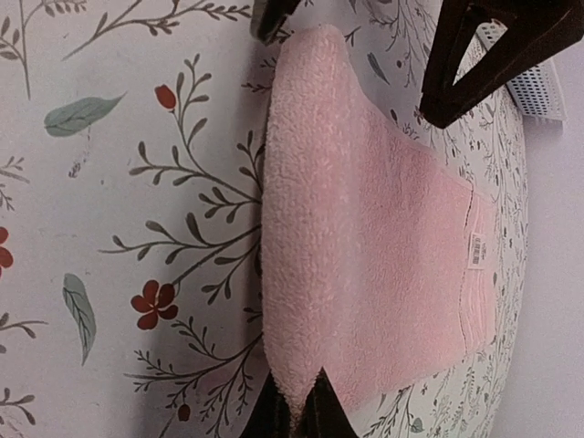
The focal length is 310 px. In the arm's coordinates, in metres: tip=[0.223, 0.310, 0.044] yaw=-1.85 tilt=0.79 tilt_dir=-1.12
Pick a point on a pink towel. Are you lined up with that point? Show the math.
Pink towel: at (376, 301)
Where the gripper would land if it went straight down: (244, 346)
Error right in the picture ≈ 0.076 m
Error up in the picture ≈ 0.008 m
Picture right, in the arm's axes = (cos(yaw), sin(yaw)) = (cos(-1.85), sin(-1.85)) = (-0.276, -0.961)
Picture up, in the arm's axes = (-sin(yaw), cos(yaw)) = (0.961, -0.276)
Move = error right × picture right + error up × picture up = 0.076 × (-0.276, -0.961) + 0.008 × (0.961, -0.276) = (-0.013, -0.075) m
Target = tip + move = (0.223, 0.310) + (-0.013, -0.075) = (0.210, 0.235) m
Distance to move = √((-0.013)² + (-0.075)²) = 0.076 m
Lined up (within 0.02 m)? 0.076 ≥ 0.02, so no
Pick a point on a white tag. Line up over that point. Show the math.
White tag: at (477, 248)
Where the gripper would land if it went straight down: (244, 346)
Error right in the picture ≈ 0.241 m
Error up in the picture ≈ 0.026 m
Picture right, in the arm's axes = (cos(yaw), sin(yaw)) = (cos(-1.85), sin(-1.85)) = (-0.276, -0.961)
Picture up, in the arm's axes = (-sin(yaw), cos(yaw)) = (0.961, -0.276)
Move = error right × picture right + error up × picture up = 0.241 × (-0.276, -0.961) + 0.026 × (0.961, -0.276) = (-0.042, -0.239) m
Target = tip + move = (0.223, 0.310) + (-0.042, -0.239) = (0.181, 0.071) m
Distance to move = √((-0.042)² + (-0.239)²) = 0.243 m
Lined up already (within 0.02 m)? 0.243 ≥ 0.02, so no
